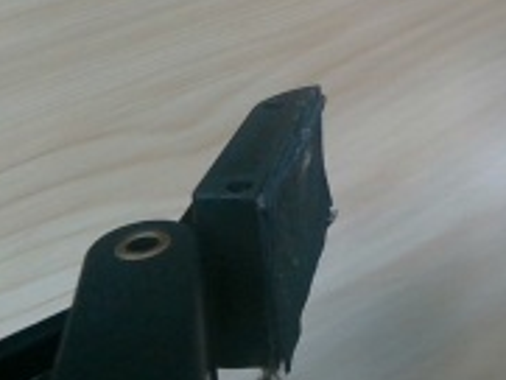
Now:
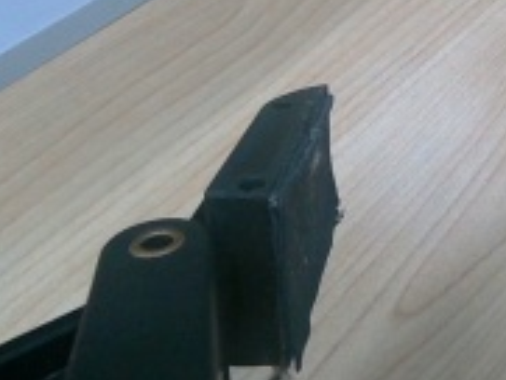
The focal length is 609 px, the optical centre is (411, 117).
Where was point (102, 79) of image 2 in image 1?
out of view
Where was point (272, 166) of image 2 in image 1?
on the gripper
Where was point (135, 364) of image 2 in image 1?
on the gripper
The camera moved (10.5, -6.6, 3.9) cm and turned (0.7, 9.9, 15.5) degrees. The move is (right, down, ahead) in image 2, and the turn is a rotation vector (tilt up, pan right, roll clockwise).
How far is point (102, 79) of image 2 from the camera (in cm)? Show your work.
Match in image 1: out of view, so can't triangulate
Depth by eye ≈ 21.9 cm
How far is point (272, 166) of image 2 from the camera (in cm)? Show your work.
Match in image 1: it moves with the camera, so can't triangulate
Depth by eye ≈ 8.1 cm
